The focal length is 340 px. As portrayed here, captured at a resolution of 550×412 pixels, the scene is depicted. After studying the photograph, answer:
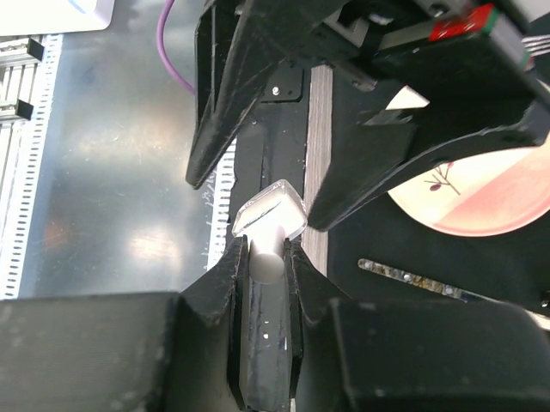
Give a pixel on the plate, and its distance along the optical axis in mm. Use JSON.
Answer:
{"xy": [481, 189], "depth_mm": 377}

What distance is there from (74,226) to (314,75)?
1.431 feet

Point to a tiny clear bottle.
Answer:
(271, 215)

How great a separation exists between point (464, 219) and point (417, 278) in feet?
0.28

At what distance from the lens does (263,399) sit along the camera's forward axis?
415mm

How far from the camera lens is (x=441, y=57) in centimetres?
12.0

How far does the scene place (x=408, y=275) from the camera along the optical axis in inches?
15.07

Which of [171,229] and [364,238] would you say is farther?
[171,229]

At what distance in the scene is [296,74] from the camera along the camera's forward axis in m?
0.47

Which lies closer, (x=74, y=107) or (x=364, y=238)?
(x=364, y=238)

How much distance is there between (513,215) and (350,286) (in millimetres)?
195

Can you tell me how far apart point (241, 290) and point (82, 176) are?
55.1cm

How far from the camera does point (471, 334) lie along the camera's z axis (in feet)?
0.10

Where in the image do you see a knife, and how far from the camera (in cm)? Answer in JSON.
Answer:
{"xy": [412, 276], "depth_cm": 38.2}

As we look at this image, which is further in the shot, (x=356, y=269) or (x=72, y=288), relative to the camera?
(x=72, y=288)

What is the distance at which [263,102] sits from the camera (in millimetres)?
476

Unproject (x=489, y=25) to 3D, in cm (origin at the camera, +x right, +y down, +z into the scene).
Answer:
(6.5, -5.5, 10.2)

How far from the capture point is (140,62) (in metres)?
0.55

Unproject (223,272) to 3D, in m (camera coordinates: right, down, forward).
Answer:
(-0.015, 0.020, 0.100)

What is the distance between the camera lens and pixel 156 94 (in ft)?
1.74
